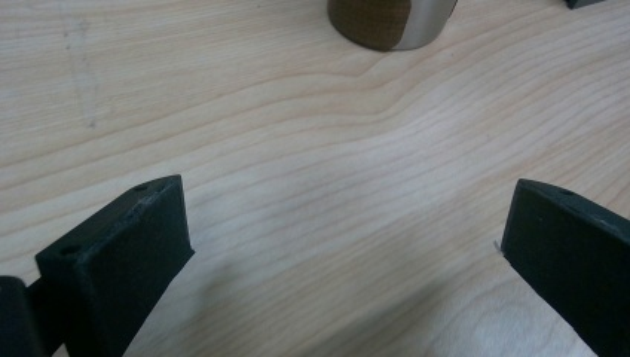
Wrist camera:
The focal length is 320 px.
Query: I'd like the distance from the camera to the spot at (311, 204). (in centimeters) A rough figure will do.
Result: Maybe 13cm.
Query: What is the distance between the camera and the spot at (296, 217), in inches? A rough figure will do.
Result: Somewhere near 5in.
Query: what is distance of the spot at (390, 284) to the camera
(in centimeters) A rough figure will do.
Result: 12cm.
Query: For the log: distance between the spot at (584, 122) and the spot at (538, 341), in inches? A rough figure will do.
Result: My estimate is 4in.
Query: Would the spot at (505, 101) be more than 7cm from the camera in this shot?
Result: yes
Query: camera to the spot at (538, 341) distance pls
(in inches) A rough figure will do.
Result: Close to 4in.
